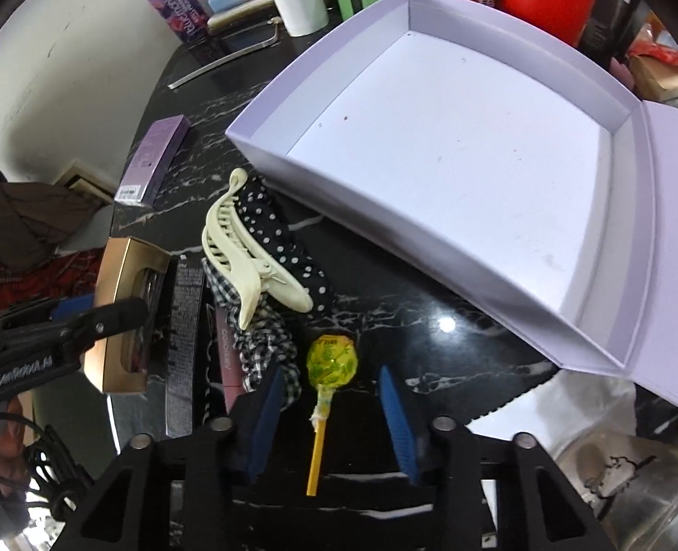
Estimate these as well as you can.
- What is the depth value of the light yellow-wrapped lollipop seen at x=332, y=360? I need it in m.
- The depth is 0.124 m.
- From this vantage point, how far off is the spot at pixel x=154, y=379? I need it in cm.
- Its depth is about 16.5 cm.
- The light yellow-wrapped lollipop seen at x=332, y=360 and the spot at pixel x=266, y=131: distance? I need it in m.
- I'd say 0.131 m.
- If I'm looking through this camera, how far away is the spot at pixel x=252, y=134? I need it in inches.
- It's 5.5 in away.
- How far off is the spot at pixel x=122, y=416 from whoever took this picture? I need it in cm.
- I'd say 16.5 cm.
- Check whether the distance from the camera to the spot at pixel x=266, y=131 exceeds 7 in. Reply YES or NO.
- NO.
